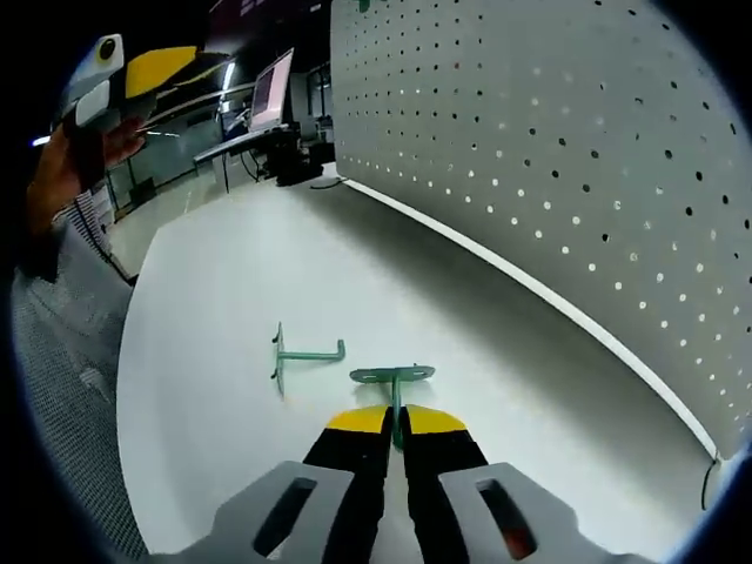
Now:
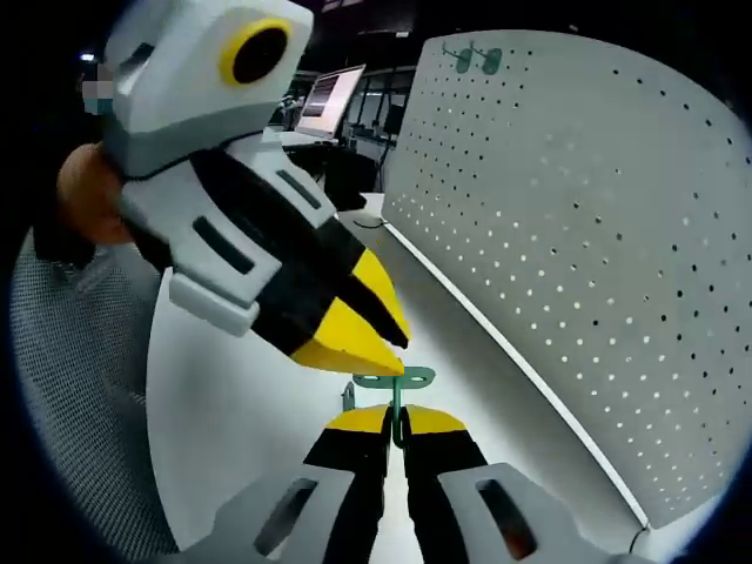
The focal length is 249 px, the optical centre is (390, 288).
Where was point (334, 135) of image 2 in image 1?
[282, 120]
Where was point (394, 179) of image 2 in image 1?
[338, 133]
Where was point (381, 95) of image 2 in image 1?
hidden
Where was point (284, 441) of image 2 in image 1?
[220, 407]
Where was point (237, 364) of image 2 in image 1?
[185, 338]
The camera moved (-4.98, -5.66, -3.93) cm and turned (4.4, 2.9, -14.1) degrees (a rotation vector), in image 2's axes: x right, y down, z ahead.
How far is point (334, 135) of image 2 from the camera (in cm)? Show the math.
In image 1: (282, 120)
Lens distortion: too large to triangulate
Depth by eye ≈ 57.2 cm
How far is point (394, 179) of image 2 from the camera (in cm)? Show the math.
In image 1: (338, 133)
Lens distortion: too large to triangulate
Depth by eye ≈ 41.3 cm
